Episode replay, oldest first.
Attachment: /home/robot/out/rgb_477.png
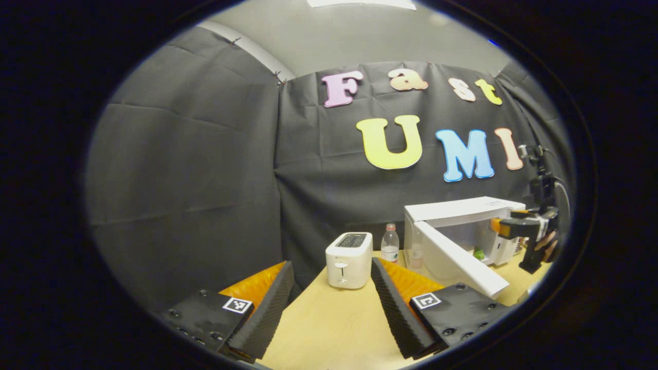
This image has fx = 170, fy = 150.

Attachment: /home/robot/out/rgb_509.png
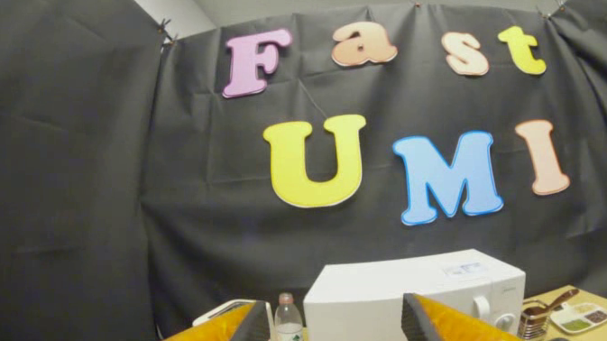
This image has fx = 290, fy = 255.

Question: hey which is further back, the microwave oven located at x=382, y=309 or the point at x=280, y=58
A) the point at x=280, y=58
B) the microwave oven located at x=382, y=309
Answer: A

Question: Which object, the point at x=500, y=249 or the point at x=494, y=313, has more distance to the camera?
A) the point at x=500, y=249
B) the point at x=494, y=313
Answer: A

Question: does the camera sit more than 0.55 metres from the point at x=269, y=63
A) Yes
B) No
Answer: A

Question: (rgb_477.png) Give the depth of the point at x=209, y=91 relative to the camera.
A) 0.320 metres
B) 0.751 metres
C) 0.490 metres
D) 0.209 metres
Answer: C

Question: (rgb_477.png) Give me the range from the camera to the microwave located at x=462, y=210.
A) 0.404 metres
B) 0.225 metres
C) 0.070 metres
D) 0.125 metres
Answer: A

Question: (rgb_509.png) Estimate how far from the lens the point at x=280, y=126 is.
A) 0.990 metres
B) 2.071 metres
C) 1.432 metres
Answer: A

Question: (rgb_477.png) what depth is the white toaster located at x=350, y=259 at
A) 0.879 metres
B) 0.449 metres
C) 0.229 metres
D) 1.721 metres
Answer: B

